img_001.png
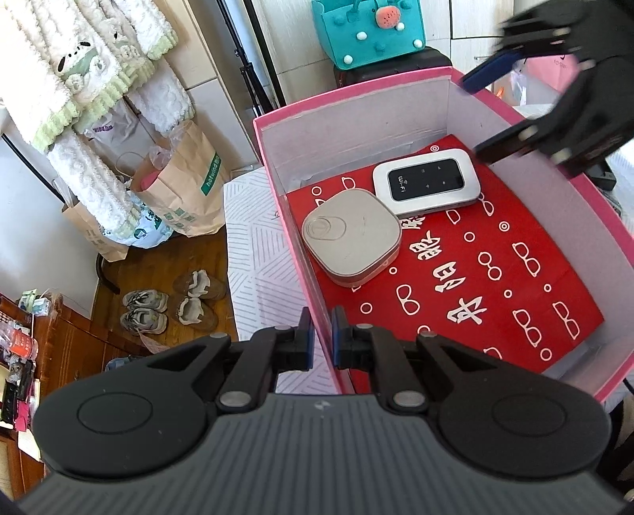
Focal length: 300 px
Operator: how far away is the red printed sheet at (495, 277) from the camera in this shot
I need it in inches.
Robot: 8 in
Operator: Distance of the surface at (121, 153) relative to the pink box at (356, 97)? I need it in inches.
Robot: 48 in
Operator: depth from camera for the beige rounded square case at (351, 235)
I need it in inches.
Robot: 9 in
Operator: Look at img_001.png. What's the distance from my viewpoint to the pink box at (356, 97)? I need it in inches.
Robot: 10 in
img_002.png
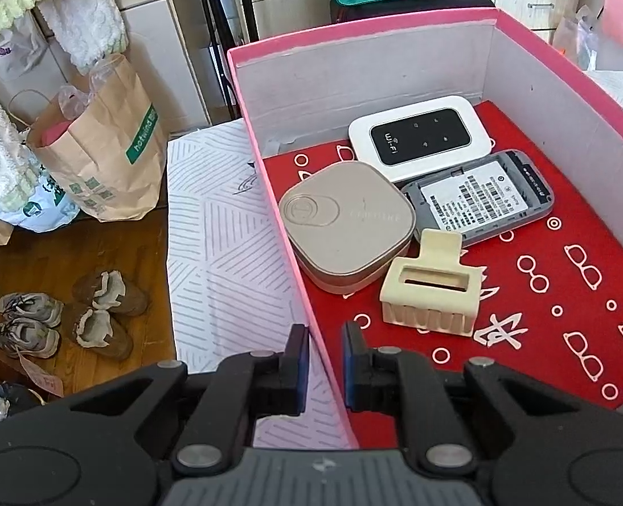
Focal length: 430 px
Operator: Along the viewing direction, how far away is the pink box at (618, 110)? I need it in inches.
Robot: 7 in
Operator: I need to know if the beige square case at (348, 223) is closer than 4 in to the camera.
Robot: nope
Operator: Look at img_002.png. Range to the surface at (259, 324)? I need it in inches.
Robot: 9 in
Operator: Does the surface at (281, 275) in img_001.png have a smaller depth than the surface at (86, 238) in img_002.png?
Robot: yep
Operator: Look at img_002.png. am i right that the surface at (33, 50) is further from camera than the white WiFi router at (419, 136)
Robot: yep
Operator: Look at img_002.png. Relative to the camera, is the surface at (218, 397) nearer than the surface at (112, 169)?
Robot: yep
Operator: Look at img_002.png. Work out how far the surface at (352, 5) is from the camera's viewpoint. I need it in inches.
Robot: 31 in
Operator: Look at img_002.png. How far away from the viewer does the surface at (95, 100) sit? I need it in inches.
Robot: 31 in
